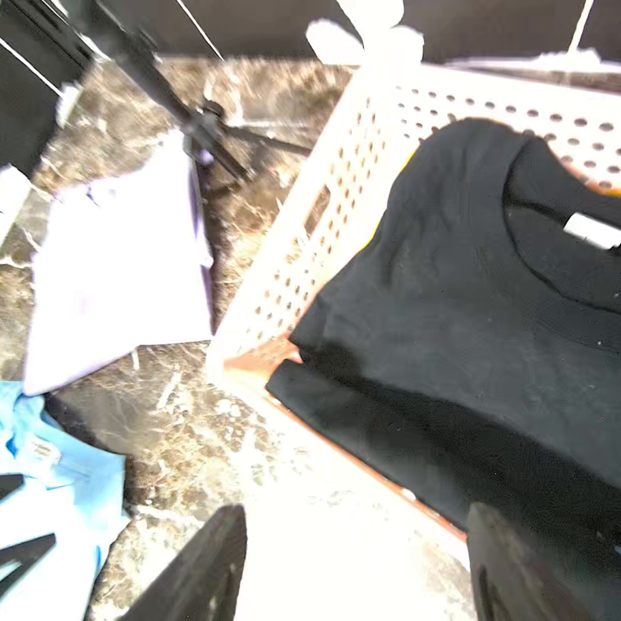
L/R of the light blue t-shirt seen at <68, 501> w.r.t. gripper:
Left.
the small tripod seen at <202, 123> from gripper fingertips:
32.1 centimeters.
lateral move to align with the black cloth seen at <620, 393>:
Right 15.3 centimeters.
